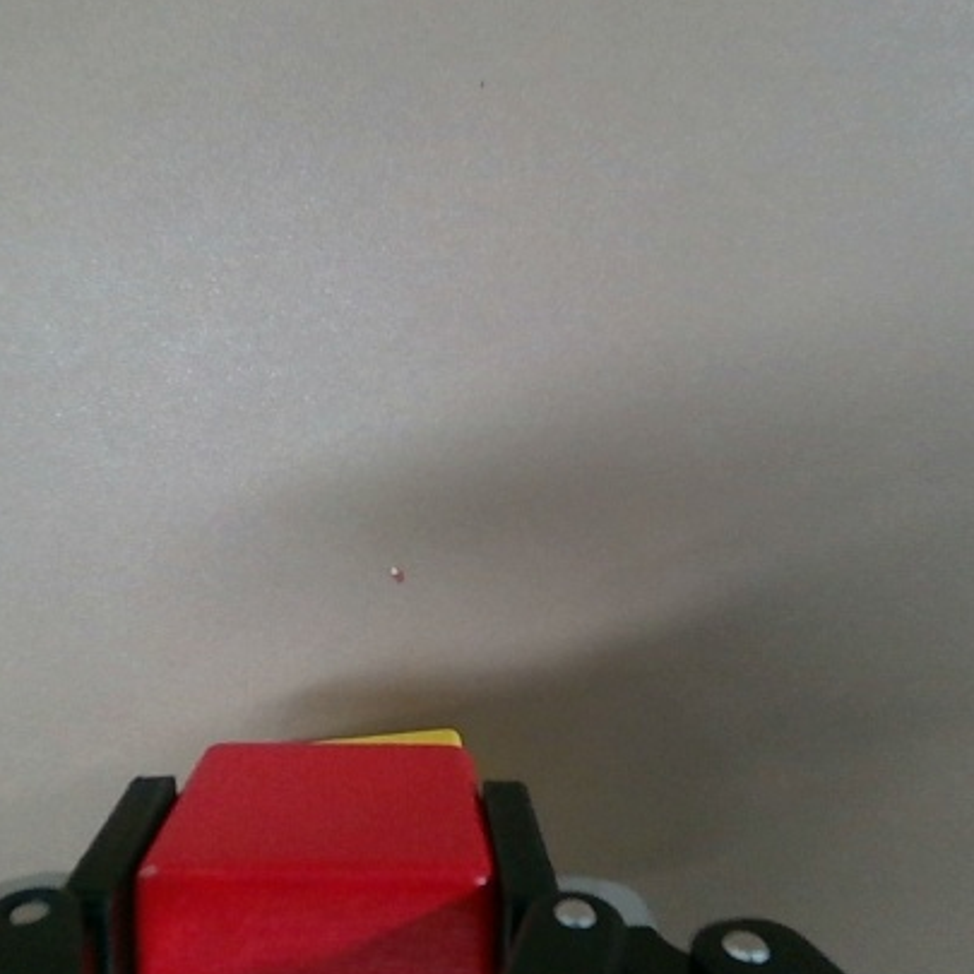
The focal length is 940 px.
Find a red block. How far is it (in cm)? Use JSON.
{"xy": [311, 876], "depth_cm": 12.2}
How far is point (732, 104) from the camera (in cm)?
22.3
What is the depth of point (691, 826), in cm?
24.0
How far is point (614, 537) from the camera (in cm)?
23.3
